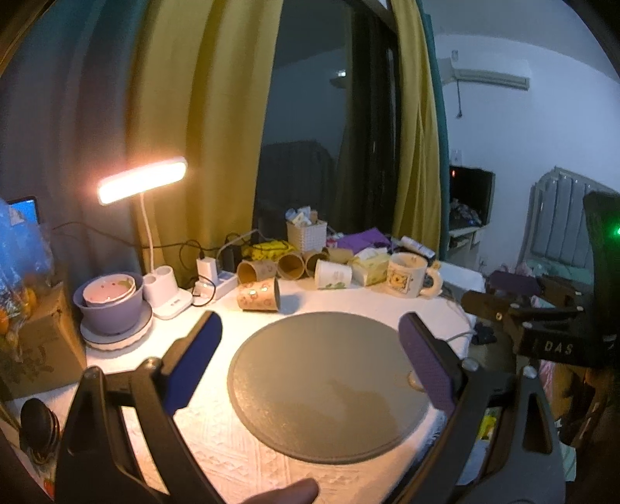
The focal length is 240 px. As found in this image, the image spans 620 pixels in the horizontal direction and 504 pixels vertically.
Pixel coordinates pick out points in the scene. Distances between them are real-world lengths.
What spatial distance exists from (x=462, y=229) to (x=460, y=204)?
1.282ft

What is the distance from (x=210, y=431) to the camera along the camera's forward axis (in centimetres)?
21.1

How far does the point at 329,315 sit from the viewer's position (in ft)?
1.57

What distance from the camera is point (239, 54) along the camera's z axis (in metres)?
0.40

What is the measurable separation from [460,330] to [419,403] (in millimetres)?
222

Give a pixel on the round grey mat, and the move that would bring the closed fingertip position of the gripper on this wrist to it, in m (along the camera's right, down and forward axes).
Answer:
(329,384), offset (0.031, 0.158, 0.173)

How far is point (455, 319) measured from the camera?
17.18 inches

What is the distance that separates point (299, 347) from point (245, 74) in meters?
0.60

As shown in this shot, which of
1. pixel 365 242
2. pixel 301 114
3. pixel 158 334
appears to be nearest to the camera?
pixel 158 334

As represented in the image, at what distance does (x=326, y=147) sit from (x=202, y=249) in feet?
2.81

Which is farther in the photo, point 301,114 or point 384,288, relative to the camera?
point 301,114

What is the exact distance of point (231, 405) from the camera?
0.26m

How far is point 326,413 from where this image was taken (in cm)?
25.5

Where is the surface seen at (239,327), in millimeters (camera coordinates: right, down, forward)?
(-134, 148, 430)

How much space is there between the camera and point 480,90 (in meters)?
1.42

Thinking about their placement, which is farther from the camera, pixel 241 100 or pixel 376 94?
pixel 376 94

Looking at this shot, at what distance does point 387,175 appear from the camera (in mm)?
1222

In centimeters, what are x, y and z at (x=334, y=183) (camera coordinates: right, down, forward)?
(14.1, -35.9, 123.5)
